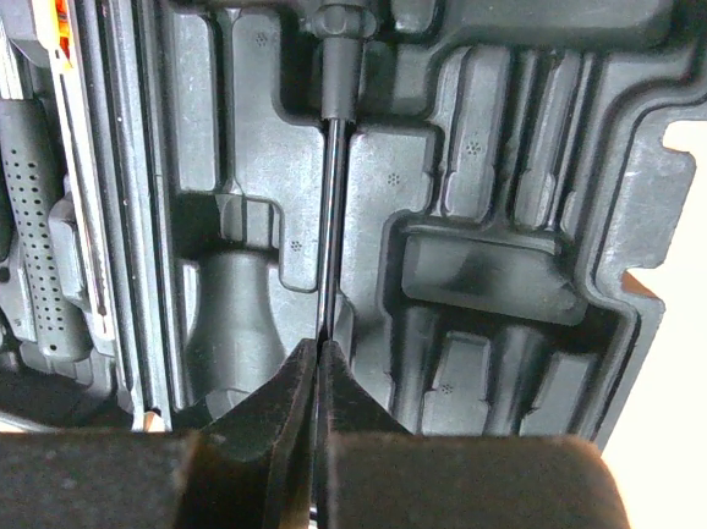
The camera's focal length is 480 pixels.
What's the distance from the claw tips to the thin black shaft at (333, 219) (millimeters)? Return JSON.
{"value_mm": 43}
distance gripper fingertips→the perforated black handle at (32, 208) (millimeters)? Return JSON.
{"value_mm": 120}
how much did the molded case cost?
can't tell from the photo
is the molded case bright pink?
no, it's dark grey
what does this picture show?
dark gripper jaws are over a thin shaft with a dark end piece in a mostly empty molded grey tool case, with a perforated handle off to the left.
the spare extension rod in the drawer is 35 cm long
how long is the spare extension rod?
35 cm
